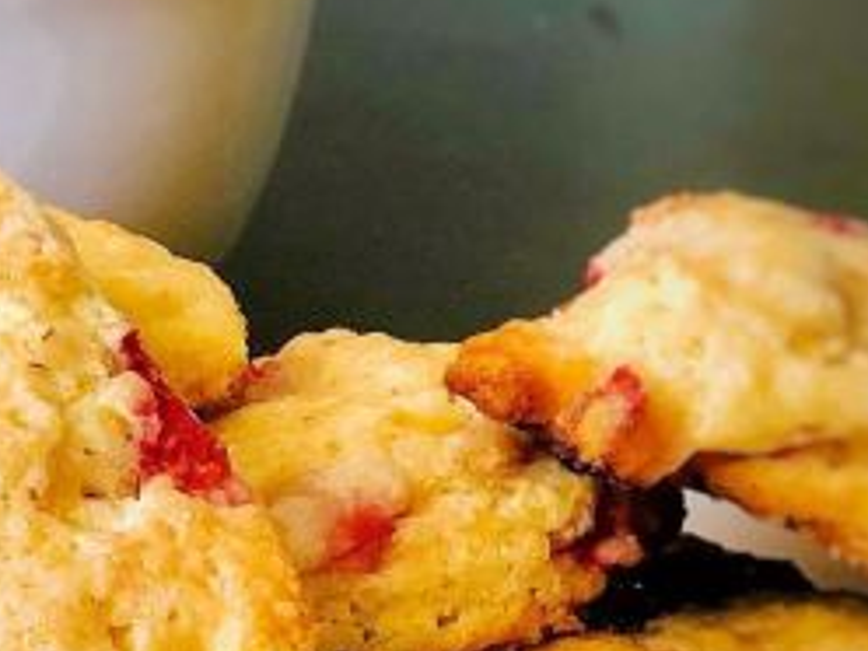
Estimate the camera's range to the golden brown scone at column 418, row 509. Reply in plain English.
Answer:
The golden brown scone at column 418, row 509 sits about 10in away.
